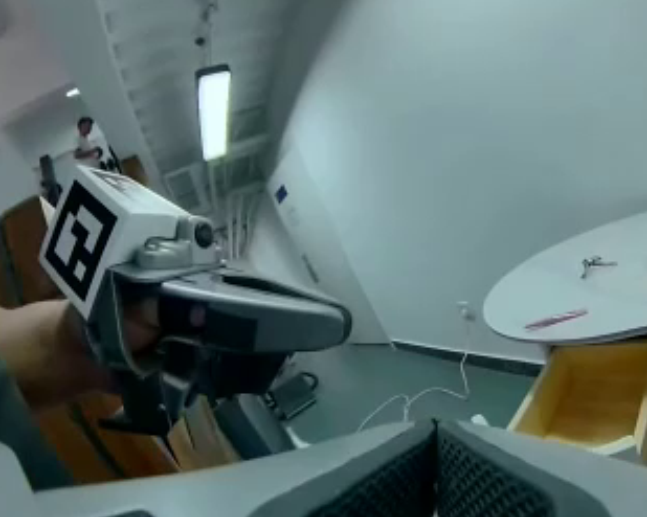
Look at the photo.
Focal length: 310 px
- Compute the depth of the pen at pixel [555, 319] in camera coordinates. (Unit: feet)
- 1.4 ft
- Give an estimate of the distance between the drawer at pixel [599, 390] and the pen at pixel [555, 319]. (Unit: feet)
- 0.8 ft
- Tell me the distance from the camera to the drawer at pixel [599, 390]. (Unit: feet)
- 1.4 ft
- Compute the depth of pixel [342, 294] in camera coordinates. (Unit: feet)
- 10.7 ft
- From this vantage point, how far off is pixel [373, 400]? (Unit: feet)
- 6.9 ft
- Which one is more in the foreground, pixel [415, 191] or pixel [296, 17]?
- Pixel [415, 191]
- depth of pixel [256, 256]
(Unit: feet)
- 18.3 ft
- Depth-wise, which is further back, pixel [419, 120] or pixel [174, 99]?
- Pixel [174, 99]
